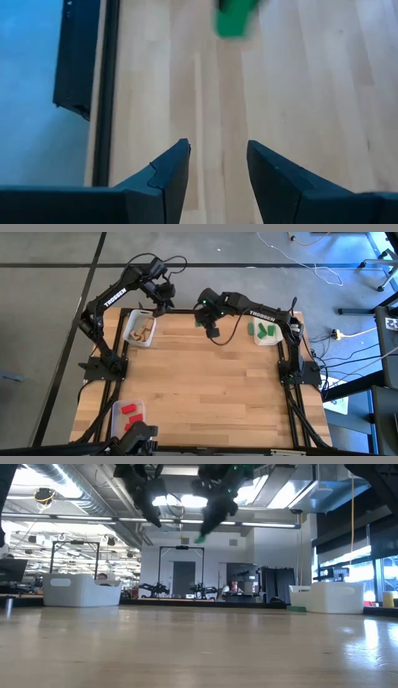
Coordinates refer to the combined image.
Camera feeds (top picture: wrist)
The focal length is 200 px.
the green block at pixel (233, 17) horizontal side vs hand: Right
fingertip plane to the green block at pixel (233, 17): 4.1 inches
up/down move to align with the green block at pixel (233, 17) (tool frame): Up 3.0 inches
